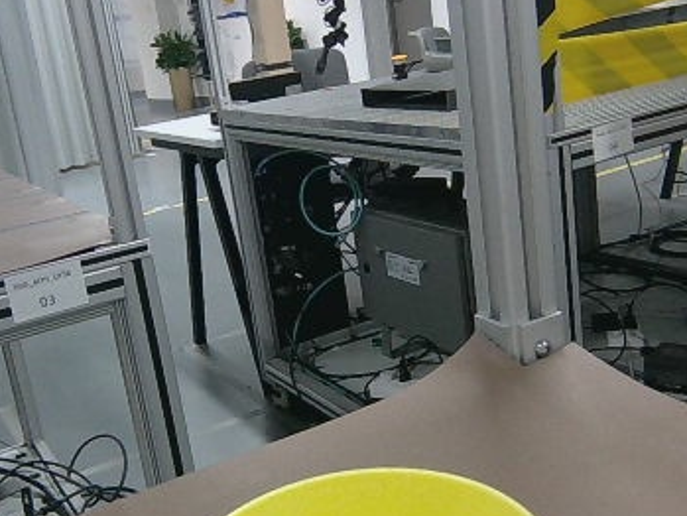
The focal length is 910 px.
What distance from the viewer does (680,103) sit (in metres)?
1.425

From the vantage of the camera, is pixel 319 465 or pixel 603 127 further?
pixel 603 127

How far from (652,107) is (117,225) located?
846 mm

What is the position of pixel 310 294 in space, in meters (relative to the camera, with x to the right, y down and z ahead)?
(-0.096, 0.105, 2.615)

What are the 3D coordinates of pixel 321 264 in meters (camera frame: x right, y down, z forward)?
(-0.062, 0.020, 2.617)

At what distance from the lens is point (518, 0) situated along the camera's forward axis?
1.392 feet

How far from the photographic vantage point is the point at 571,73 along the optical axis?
1.331 m

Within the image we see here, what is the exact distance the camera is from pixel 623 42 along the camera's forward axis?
138.2cm

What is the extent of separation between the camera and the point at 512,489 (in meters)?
0.371

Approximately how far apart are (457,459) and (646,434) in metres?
0.081

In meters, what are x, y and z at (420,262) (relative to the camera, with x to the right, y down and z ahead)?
(0.180, 0.012, 2.158)

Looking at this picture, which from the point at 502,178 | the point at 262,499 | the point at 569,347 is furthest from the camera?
the point at 569,347

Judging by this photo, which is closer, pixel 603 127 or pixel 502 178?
pixel 502 178

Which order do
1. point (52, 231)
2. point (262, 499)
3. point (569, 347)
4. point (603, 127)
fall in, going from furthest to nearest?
1. point (603, 127)
2. point (52, 231)
3. point (569, 347)
4. point (262, 499)

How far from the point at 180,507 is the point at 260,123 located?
5.959 ft

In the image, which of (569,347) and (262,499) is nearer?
(262,499)

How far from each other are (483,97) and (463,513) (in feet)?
0.862

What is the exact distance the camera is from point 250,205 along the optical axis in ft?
7.977

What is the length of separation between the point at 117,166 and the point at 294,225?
155.9 cm

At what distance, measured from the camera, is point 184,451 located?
109.6 cm

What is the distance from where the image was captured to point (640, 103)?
1.420 metres

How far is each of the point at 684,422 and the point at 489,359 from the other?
0.358 ft

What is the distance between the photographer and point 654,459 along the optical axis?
37.8 centimetres
